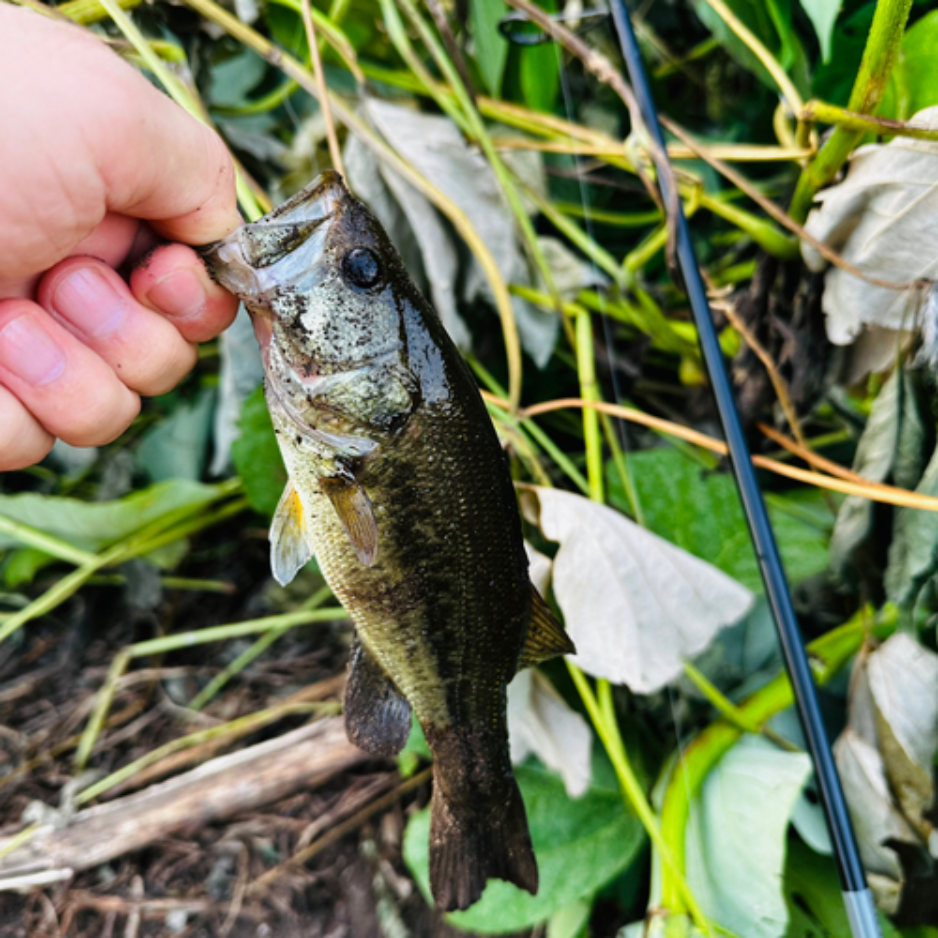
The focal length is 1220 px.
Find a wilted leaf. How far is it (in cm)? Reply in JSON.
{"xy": [473, 201], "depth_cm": 38.3}
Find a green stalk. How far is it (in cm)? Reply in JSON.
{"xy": [728, 736], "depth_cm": 36.4}
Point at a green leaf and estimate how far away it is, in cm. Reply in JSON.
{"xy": [558, 852], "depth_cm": 36.5}
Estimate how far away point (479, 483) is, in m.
0.270
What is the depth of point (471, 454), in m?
0.268
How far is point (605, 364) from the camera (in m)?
0.426
